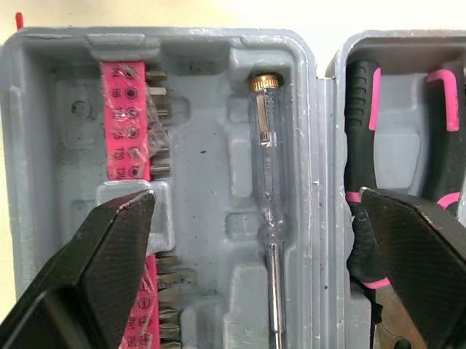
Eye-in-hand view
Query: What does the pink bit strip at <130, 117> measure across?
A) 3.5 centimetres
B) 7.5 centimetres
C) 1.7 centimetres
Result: C
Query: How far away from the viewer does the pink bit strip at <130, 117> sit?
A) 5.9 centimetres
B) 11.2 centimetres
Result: B
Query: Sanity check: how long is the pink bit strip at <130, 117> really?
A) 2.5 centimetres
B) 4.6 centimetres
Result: B
